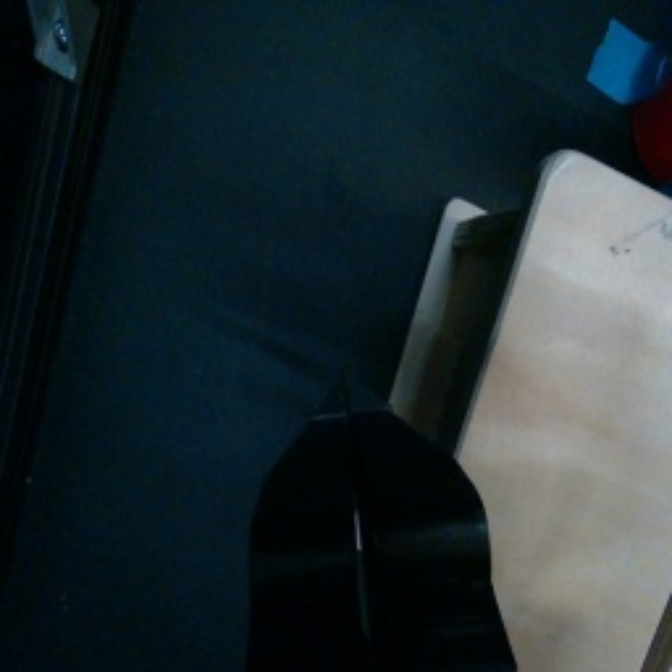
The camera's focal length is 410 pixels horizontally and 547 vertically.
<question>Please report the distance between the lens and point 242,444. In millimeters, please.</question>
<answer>253</answer>
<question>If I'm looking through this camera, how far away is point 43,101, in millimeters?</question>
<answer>216</answer>
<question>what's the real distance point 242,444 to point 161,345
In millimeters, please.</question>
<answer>66</answer>
